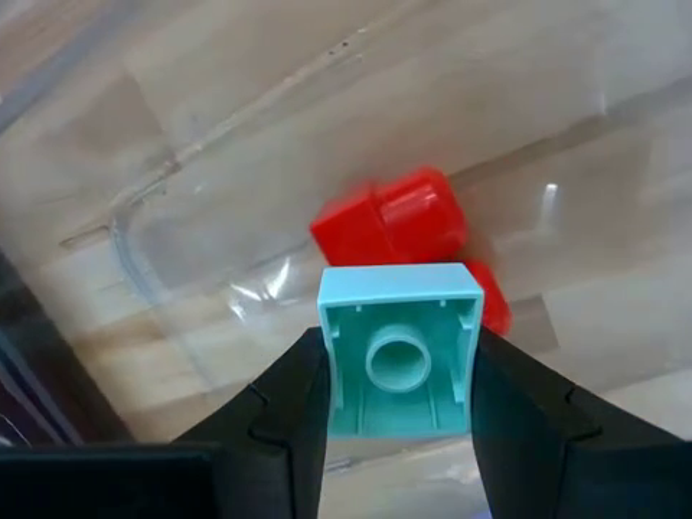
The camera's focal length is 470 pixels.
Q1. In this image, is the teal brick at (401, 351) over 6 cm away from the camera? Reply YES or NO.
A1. YES.

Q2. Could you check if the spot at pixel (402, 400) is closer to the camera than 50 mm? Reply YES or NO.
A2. NO.

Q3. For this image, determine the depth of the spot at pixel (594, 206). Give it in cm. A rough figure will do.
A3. About 14 cm.

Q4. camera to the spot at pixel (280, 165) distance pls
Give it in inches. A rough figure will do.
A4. About 6 in.

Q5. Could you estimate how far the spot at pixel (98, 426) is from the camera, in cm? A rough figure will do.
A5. About 22 cm.

